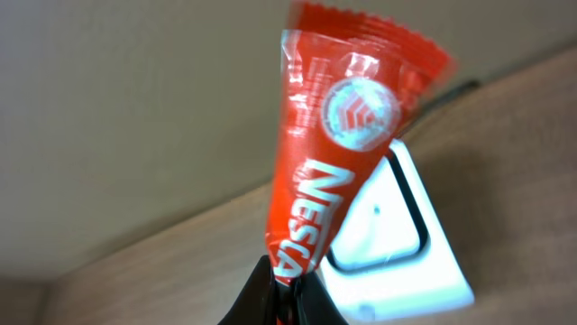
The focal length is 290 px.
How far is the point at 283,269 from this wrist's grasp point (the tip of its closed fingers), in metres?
0.015

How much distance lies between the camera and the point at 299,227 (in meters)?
0.079

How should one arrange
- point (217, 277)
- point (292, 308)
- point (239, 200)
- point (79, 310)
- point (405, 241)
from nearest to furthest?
point (292, 308) → point (405, 241) → point (217, 277) → point (239, 200) → point (79, 310)

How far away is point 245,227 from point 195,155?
0.384ft

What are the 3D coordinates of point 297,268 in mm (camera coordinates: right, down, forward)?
(3, 29, 79)

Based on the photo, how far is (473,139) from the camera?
0.263m

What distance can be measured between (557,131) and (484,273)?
4.96 inches

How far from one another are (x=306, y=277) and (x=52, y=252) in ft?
2.087

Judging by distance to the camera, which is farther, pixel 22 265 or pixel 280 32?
pixel 22 265

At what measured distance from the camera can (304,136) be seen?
2.87 inches

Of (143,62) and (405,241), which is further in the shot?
(143,62)

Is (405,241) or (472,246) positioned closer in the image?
(405,241)

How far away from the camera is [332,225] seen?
0.080 metres

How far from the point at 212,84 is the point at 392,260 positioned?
0.640 ft

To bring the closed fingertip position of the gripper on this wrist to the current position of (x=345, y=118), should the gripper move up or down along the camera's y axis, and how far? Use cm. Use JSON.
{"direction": "up", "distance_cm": 4.5}

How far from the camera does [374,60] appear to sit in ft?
0.220

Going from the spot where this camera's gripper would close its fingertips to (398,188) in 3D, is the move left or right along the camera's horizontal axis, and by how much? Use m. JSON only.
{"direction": "right", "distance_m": 0.079}

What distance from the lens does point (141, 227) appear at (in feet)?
1.572

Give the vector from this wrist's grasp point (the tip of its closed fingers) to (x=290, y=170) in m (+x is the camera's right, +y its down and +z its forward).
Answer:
(0.001, -0.033, -0.018)

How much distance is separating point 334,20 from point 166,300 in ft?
1.482

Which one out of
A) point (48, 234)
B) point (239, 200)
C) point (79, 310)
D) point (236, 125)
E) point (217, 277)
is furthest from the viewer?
point (79, 310)

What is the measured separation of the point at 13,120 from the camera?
10.33 inches

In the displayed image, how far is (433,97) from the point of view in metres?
0.289

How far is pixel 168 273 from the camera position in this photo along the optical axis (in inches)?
17.05

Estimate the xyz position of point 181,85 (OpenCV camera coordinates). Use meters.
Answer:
(-0.088, -0.064, 0.246)

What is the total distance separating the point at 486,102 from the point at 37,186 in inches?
19.93

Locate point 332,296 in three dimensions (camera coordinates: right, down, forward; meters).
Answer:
(0.034, 0.100, 0.216)
